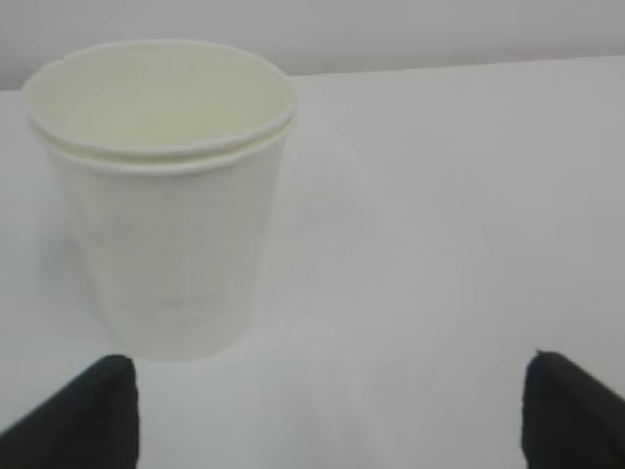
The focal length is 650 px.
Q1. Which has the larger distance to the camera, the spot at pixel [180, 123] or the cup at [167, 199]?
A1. the spot at pixel [180, 123]

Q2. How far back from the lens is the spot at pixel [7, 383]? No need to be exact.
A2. 21 centimetres

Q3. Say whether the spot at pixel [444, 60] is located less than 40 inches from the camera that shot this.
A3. yes

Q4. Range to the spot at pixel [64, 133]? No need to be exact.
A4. 17 centimetres

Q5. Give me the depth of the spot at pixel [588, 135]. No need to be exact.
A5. 38 centimetres

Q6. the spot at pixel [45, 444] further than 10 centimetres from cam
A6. no

